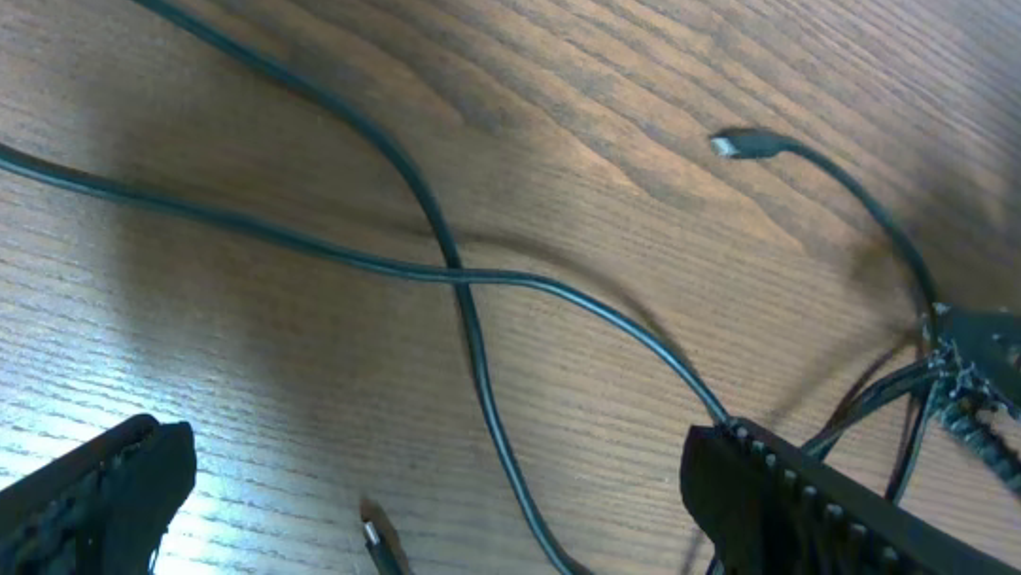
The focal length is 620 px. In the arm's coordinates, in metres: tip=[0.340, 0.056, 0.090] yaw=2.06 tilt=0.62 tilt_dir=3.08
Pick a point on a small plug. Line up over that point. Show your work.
Small plug: pixel (738, 142)
Spot straight below the gripper: (322, 360)
Gap right in the image: about 0.166 m
Gap up in the image: about 0.082 m
Image right, in the arm's axes = (cos(yaw), sin(yaw)) = (cos(2.06), sin(2.06)) = (-0.470, 0.883)
Image up, in the arm's axes = (-sin(yaw), cos(yaw)) = (-0.883, -0.470)
Move = gap right * image right + gap up * image up = 0.166 * (-0.470, 0.883) + 0.082 * (-0.883, -0.470) = (-0.150, 0.108) m
Target = tip + move = (0.340, 0.056) + (-0.150, 0.108) = (0.190, 0.164) m
Distance to move = sqrt((-0.150)^2 + 0.108^2) = 0.185 m
Lined up before the move (within 0.02 m)? 0.185 >= 0.02, so no
